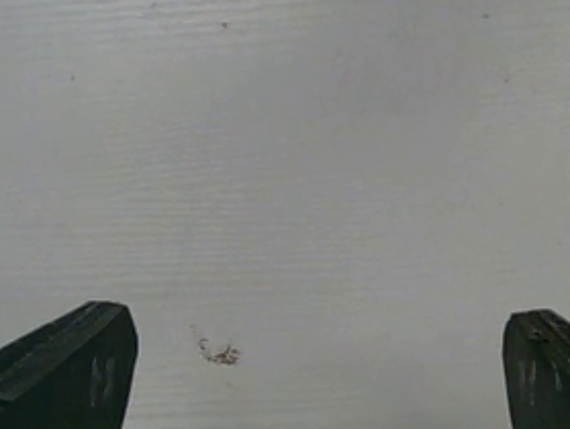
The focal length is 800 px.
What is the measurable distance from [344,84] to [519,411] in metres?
0.193

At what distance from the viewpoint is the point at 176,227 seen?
1.034ft

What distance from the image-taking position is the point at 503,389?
1.049ft

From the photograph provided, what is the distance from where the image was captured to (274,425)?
32.1 centimetres

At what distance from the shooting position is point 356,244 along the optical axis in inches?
12.42

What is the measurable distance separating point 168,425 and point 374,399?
0.083 meters

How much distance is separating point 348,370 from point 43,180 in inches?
5.51

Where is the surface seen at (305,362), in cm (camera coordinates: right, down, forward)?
(0.9, 5.9, 31.9)

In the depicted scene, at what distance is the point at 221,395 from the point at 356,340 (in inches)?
2.29

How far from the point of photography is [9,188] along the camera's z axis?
0.314 meters

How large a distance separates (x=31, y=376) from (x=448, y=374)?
0.241m

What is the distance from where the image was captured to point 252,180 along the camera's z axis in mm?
314

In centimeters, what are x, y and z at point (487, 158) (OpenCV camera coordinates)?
(8.1, -2.2, 31.3)

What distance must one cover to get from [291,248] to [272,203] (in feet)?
0.063

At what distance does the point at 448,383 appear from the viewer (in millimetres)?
320

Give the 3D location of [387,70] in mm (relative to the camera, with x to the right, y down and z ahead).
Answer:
(40, -56, 310)

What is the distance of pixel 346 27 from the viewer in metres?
0.309

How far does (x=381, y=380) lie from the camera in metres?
0.320
